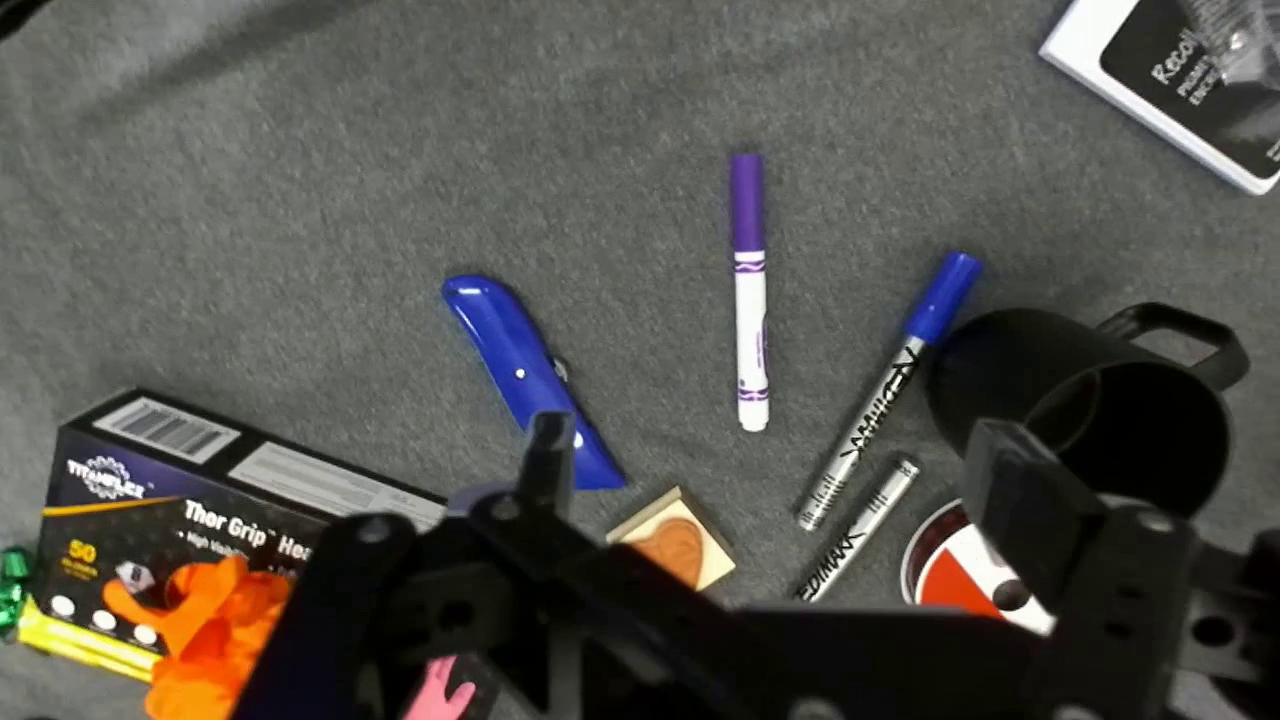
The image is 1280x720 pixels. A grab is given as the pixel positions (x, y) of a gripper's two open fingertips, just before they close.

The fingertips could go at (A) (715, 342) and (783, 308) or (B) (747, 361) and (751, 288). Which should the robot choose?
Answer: A

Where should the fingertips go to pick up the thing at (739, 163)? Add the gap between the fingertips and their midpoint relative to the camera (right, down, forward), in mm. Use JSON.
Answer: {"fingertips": [[713, 300], [784, 295]], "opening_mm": 36, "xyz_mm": [55, -33, 367]}

